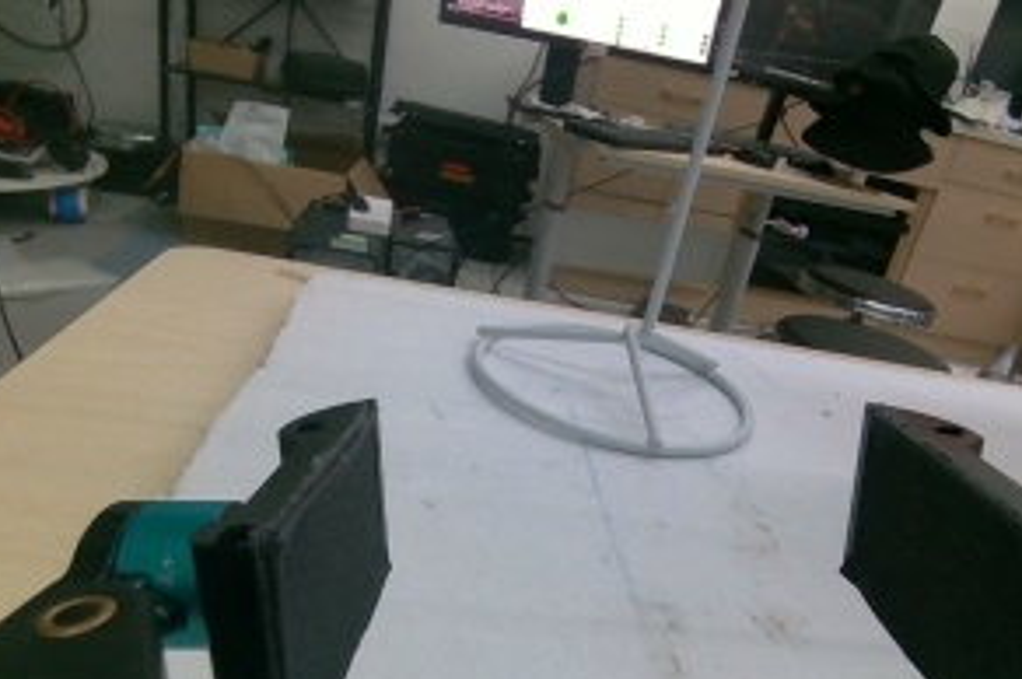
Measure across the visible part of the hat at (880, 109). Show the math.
Actual span ≈ 24.4 cm
Endpoints: (873, 170), (888, 48)
Span in pixels = sqrt((888 - 873)^2 + (170 - 48)^2) = 123 px
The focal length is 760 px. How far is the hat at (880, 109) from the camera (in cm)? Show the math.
Distance = focal length * actual span / span in pixels = 760 * 24.4 / 123 = 150.8 cm
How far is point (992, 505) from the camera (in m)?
0.077
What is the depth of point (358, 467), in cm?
9.0
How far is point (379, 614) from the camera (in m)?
0.203
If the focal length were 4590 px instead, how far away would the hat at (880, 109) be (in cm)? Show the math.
Distance = focal length * actual span / span in pixels = 4590 * 24.4 / 123 = 910.5 cm
